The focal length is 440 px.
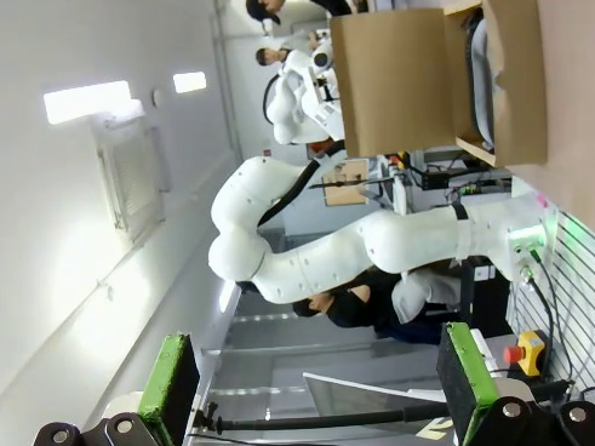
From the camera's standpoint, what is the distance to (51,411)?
72.21 inches

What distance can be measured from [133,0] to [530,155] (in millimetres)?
3580

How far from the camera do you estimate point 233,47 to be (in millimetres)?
5550

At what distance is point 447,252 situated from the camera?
87.3cm

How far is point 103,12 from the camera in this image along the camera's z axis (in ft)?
8.87

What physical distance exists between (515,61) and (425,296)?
7.843ft

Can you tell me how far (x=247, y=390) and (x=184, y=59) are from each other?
3.35m

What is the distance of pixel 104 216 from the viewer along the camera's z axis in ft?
8.59

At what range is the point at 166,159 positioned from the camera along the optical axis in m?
3.67

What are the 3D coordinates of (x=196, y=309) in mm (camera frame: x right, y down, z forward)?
(-936, 807, 3981)

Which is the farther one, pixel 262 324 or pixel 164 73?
pixel 262 324

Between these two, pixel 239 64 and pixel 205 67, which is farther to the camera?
pixel 239 64

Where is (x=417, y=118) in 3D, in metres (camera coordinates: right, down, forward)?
(0.220, -0.192, 0.772)

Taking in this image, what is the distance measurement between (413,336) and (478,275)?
93.7 centimetres

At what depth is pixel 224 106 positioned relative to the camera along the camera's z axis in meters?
5.60

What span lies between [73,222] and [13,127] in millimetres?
664

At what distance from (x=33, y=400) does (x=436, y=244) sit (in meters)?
1.94

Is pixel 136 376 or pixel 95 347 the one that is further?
pixel 136 376

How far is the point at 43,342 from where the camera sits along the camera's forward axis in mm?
1880

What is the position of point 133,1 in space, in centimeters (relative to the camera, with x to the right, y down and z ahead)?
(-135.1, -184.5, 317.7)

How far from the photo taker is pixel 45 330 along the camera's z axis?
1911 mm

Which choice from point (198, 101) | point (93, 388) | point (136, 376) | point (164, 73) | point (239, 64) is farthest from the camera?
point (239, 64)

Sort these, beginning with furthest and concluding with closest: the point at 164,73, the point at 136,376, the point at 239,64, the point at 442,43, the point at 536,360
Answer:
1. the point at 239,64
2. the point at 164,73
3. the point at 136,376
4. the point at 536,360
5. the point at 442,43
